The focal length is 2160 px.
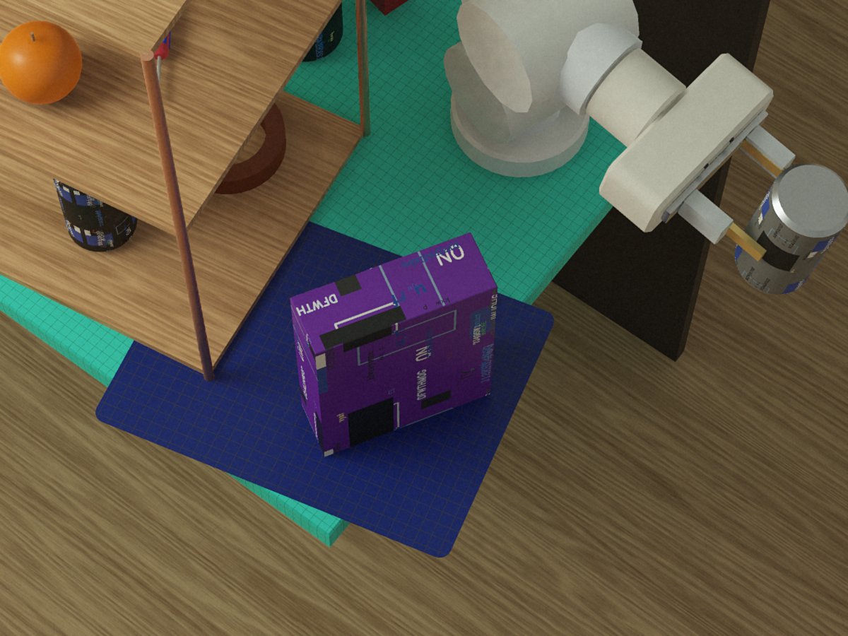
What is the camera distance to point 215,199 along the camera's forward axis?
2079 millimetres

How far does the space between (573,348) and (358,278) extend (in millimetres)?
1053

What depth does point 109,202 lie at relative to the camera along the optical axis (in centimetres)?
178.3

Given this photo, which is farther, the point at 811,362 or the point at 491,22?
the point at 811,362

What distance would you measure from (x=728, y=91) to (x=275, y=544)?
1.127m

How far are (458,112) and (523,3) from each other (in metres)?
0.345

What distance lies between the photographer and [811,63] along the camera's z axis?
304.0 centimetres

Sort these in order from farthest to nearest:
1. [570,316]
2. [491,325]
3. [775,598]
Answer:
[570,316], [775,598], [491,325]

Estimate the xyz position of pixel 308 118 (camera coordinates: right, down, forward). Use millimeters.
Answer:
(-114, -196, 2123)

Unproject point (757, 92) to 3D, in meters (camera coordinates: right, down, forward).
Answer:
(0.275, -0.186, 1.780)

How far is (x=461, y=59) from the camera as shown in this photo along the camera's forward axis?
6.616ft

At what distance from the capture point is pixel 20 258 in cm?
204.9

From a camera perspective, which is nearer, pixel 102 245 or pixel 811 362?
pixel 102 245

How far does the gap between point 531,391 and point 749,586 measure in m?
0.376

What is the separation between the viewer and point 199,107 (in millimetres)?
1822

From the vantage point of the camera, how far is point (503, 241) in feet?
6.792

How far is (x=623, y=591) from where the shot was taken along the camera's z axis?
2.675m
